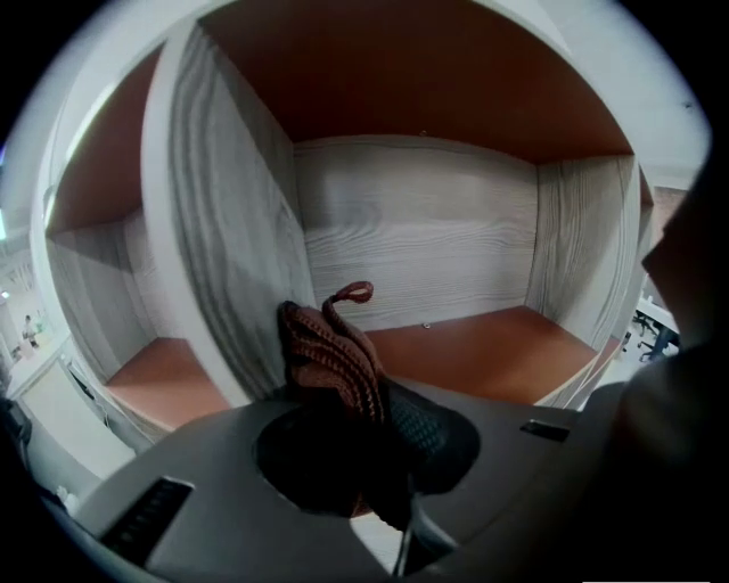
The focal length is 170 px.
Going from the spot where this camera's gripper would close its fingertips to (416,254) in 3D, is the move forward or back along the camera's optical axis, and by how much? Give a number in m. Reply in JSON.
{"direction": "forward", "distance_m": 0.063}

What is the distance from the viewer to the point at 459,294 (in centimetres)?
19.2

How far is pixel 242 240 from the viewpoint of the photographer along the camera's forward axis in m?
0.065

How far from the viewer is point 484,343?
15.7 cm

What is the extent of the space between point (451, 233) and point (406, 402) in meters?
0.166

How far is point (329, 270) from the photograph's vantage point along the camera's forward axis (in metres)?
0.173

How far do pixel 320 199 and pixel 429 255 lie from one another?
124 millimetres

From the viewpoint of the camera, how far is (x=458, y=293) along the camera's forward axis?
192 millimetres

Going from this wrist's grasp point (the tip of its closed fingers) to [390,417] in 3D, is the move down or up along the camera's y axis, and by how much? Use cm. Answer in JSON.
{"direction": "down", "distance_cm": 2.1}

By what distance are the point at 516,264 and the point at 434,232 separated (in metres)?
0.134

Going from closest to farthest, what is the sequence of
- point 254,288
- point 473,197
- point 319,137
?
1. point 254,288
2. point 319,137
3. point 473,197

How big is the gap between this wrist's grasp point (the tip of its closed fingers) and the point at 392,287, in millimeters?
96

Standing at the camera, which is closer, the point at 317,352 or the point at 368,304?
the point at 317,352

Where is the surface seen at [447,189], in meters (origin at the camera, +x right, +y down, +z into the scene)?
(0.084, -0.104, 0.151)

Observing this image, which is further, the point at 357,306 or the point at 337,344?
the point at 357,306

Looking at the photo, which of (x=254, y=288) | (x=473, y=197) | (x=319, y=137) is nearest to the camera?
(x=254, y=288)

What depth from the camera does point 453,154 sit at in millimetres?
138

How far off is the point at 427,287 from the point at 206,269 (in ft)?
0.615

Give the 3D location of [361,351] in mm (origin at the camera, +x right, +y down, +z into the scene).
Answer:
(-2, 35, 97)

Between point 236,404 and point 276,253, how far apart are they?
0.295ft

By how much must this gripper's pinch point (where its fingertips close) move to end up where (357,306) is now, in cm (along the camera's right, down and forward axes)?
(-1.7, -3.6, 7.9)

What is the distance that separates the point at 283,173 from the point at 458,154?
171 millimetres

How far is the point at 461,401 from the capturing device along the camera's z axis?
6.2cm

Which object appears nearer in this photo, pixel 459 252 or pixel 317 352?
pixel 317 352

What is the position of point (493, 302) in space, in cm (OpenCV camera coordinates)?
(17.2, 1.5, 20.0)

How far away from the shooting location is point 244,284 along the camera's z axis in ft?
0.214

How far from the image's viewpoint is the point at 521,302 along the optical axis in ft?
0.668
